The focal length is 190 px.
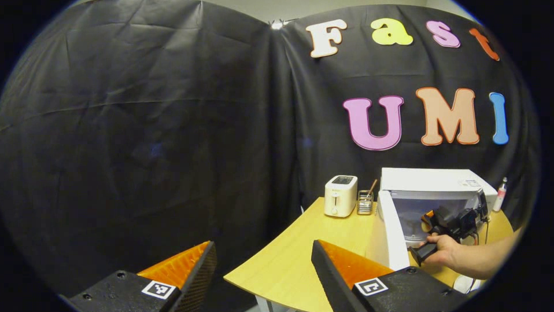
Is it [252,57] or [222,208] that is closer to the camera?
[222,208]

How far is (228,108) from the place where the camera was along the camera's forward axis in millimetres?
714

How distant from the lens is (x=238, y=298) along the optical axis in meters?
0.652

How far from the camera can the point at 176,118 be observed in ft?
1.793

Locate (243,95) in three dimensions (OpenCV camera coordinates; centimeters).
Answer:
(-14.7, -30.7, 78.0)

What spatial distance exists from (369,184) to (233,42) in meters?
1.083

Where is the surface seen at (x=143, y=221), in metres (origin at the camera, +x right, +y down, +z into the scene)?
(-0.411, 0.232, 0.431)

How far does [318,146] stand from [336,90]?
0.374 m

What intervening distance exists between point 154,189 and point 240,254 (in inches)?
19.31

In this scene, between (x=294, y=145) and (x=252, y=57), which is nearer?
(x=252, y=57)

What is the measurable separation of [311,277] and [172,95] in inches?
30.53

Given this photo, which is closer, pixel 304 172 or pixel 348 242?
pixel 348 242

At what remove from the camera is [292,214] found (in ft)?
3.439

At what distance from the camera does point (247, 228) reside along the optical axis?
0.743 metres

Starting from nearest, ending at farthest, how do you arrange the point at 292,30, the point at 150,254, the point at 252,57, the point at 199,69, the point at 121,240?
the point at 121,240 → the point at 150,254 → the point at 199,69 → the point at 252,57 → the point at 292,30

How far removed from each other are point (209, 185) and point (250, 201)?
0.710 feet

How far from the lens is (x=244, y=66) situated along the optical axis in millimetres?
793

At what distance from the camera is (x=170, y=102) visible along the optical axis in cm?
52.8

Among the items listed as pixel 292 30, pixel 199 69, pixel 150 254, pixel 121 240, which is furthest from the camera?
pixel 292 30

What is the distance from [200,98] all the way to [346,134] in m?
0.734

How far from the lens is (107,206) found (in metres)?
0.347

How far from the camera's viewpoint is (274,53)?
991 mm

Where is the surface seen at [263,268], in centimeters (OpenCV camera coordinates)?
(-3.1, 36.7, 44.0)
